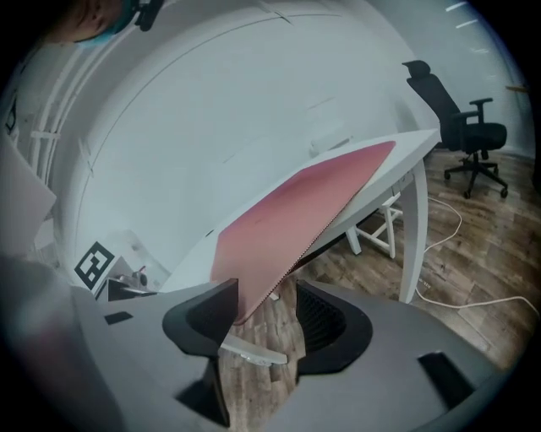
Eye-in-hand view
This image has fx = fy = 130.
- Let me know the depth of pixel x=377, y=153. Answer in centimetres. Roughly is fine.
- 19 cm
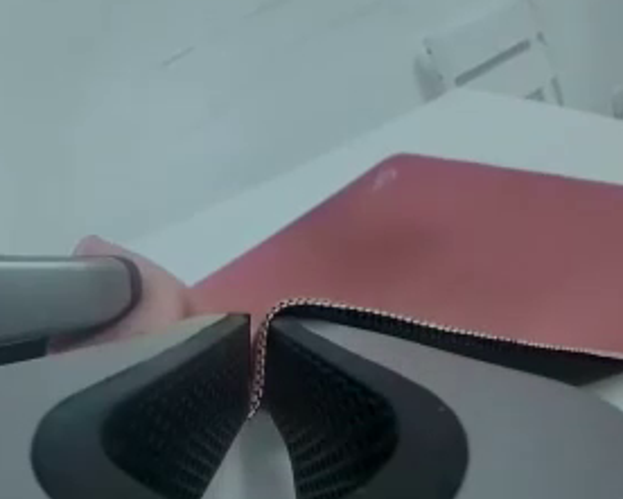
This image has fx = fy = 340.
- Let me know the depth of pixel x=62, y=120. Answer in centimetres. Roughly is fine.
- 61 cm
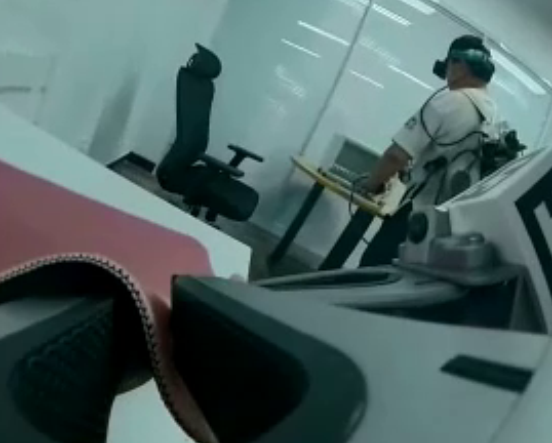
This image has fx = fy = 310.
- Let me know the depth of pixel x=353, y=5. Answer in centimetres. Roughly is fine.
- 232 cm
